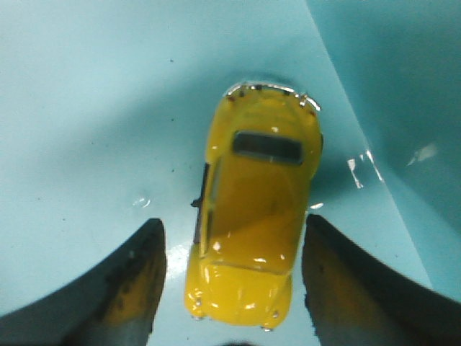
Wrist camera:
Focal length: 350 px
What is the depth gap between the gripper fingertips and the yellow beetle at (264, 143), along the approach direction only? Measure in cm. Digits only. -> 2.4
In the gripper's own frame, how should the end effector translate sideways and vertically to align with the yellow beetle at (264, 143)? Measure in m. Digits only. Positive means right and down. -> [0.013, -0.032]
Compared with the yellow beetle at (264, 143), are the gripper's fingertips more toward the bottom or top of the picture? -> bottom
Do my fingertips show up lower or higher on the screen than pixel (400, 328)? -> higher
